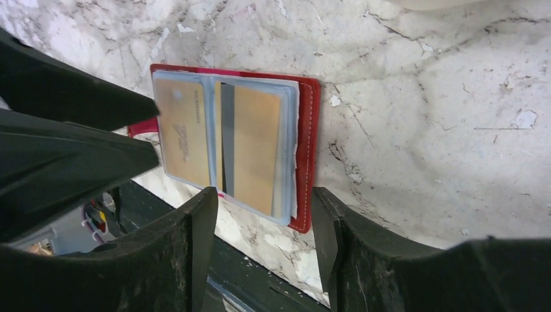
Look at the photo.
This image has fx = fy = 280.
Prompt: What's the depth of the spot at pixel (171, 191) in this frame? Round it.
Response: 29 cm

Prompt: How far is the spot at pixel (441, 244) from me, looking through this camera? Round it.
Response: 15 cm

Prompt: Seen from the camera, which is farther off, the spot at pixel (197, 60) or the spot at pixel (410, 259)?
Response: The spot at pixel (197, 60)

Prompt: What is the distance between the camera and the spot at pixel (191, 101)? Round it.
Response: 21 cm

Prompt: At what distance from the camera does the spot at pixel (355, 26) appear? Round it.
Response: 14 cm

Prompt: Give the depth of the spot at pixel (110, 187) relative to the camera. Round it.
Response: 14 cm

